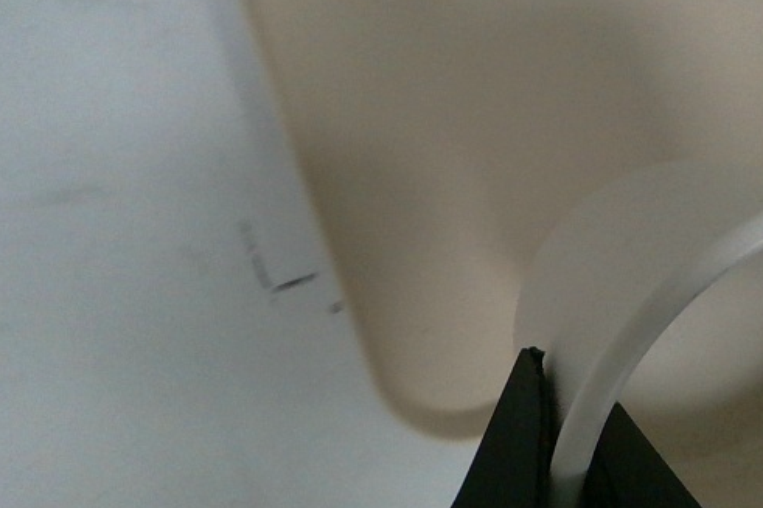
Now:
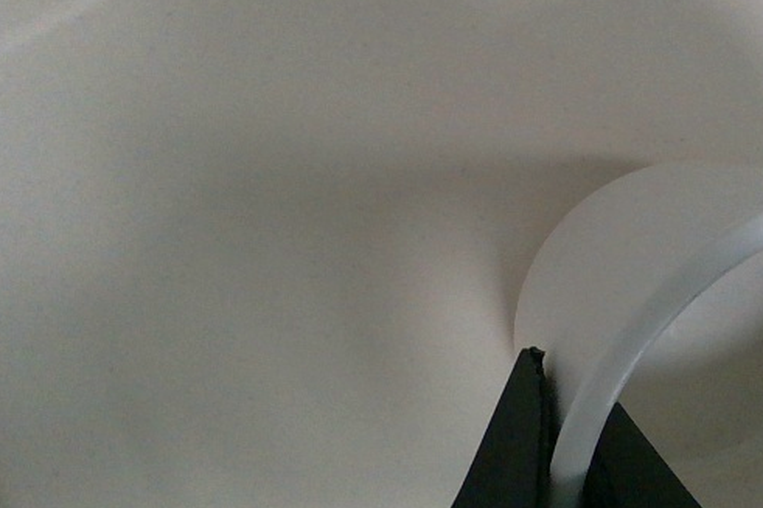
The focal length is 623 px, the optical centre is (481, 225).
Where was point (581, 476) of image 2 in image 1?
on the gripper
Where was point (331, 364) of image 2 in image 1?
[521, 145]
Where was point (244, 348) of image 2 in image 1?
[465, 127]
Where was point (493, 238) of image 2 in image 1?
[637, 79]
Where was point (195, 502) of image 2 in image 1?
[415, 227]
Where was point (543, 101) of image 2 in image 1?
[677, 0]
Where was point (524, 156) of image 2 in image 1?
[662, 31]
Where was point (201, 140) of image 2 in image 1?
out of view
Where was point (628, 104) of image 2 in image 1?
[731, 9]
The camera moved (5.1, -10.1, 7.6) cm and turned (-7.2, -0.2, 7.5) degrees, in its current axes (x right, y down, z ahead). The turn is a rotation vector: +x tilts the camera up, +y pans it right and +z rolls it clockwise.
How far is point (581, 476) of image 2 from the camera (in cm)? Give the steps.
In image 1: it moves with the camera, so can't triangulate
Estimated depth ≈ 7.5 cm
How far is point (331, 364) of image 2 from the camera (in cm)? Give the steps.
In image 1: (521, 145)
Lens distortion: small
Without the rotation = (521, 145) rotated by (7.2, 0.2, -7.5) degrees = (508, 59)
Parallax in y = 59 − 364 = -305 px
Pixels from centre = 59 − 225 = -166 px
Depth = (focal length × move down − pixels from centre × move ahead) / parallax = (623 × (-10.1) − (-166) × 7.6) / (-305) = (-6292.3 − (-1261.6)) / (-305) = -5030.7 / (-305) = 16.5 cm
